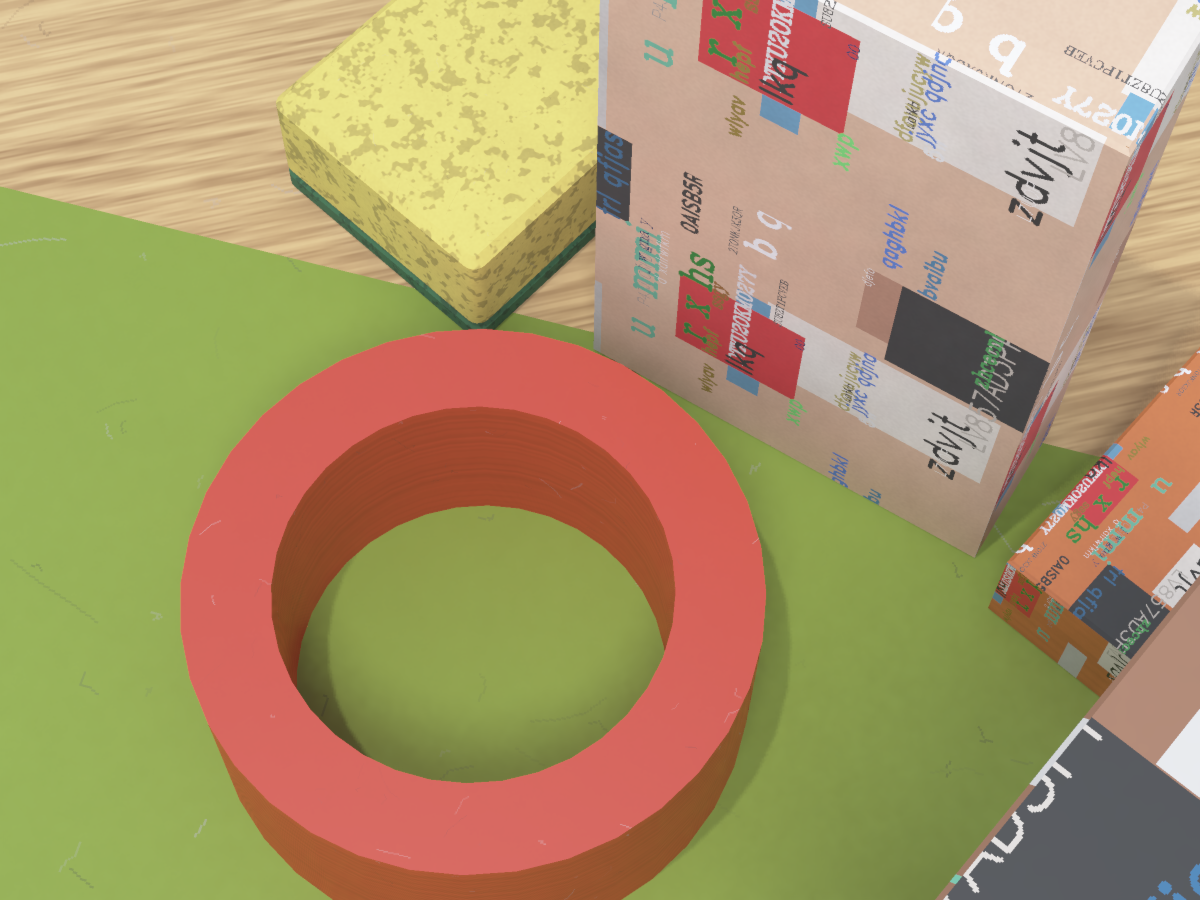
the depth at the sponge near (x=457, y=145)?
approx. 0.522 m
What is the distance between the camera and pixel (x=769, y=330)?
approx. 0.486 m
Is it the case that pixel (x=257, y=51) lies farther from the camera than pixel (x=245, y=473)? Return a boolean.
true
